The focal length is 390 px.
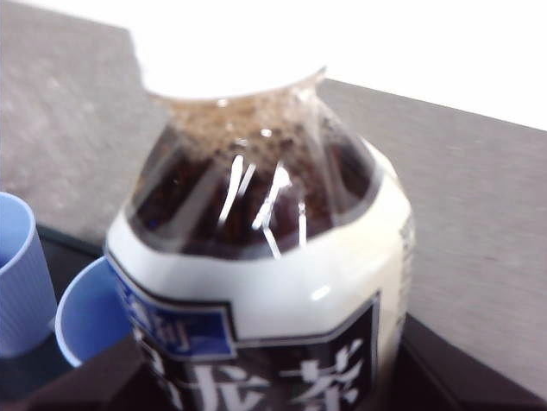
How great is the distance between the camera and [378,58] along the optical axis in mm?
565

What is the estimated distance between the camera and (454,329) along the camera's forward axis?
1.153 feet

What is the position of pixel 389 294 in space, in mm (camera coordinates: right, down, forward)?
(20, 15, 68)

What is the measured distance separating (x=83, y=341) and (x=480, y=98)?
0.57 meters

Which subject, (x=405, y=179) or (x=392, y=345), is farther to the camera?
(x=405, y=179)

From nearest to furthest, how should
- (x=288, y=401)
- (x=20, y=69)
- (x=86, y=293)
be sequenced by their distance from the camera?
(x=288, y=401)
(x=86, y=293)
(x=20, y=69)

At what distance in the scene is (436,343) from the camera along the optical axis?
0.279 ft

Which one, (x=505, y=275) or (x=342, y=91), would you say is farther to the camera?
(x=342, y=91)

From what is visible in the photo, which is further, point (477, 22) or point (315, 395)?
point (477, 22)

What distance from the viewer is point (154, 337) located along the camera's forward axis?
6.2 cm

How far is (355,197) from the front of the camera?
0.204 ft

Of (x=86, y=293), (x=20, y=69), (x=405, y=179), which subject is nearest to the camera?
(x=86, y=293)

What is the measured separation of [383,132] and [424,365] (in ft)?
1.65

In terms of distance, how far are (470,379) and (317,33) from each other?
0.57 m

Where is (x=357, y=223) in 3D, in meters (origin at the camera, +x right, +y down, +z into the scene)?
(0.013, 0.003, 0.060)

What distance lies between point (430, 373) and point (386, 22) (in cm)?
54.7

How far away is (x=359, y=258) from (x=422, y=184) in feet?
1.50

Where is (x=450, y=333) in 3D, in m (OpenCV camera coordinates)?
(0.159, 0.115, 0.348)

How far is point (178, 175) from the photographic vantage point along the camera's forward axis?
0.205 ft

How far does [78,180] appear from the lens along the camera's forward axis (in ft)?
1.42

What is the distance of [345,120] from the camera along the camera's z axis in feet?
1.82

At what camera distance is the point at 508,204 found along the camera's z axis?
0.47 m

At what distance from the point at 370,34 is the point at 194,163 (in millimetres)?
557
